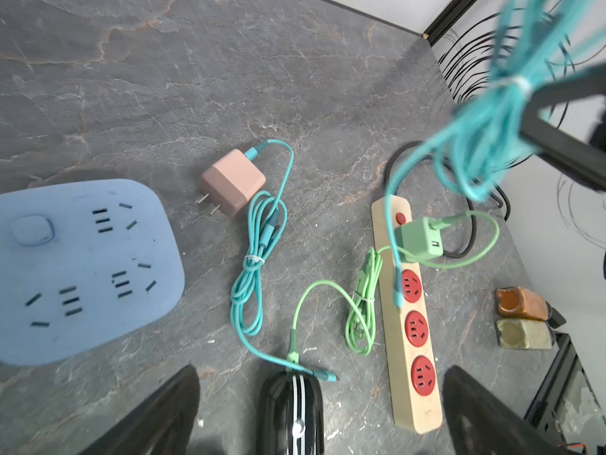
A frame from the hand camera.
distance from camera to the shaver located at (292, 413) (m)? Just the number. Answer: 0.196
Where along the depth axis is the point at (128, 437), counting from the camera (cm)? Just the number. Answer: 6.4
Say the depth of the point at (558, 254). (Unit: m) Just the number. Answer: 0.498
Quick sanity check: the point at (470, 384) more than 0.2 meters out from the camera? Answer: no
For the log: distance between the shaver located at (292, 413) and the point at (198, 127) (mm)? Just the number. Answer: 255
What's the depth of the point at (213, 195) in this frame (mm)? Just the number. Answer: 234
